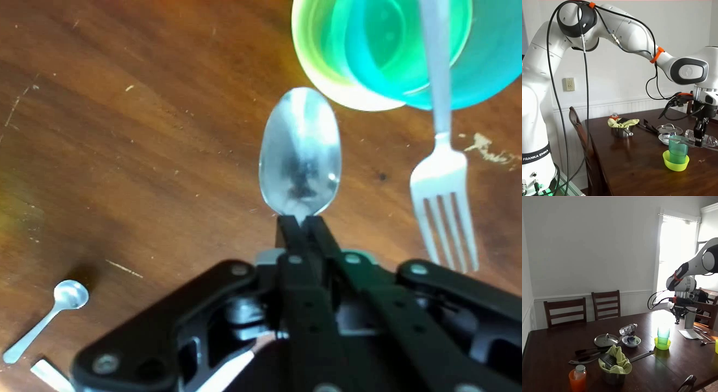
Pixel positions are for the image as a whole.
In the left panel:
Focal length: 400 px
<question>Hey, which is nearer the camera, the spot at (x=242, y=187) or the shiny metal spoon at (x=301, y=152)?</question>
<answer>The shiny metal spoon at (x=301, y=152)</answer>
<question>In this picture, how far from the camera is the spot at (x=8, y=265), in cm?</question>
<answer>About 35.3 cm</answer>
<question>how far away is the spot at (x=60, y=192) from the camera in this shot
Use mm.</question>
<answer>About 338 mm</answer>
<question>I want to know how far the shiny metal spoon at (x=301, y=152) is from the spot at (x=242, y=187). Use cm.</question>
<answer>About 18.4 cm</answer>
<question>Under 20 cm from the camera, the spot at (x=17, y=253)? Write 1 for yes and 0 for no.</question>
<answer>0</answer>
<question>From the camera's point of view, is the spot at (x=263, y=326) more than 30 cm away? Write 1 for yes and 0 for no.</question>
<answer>0</answer>
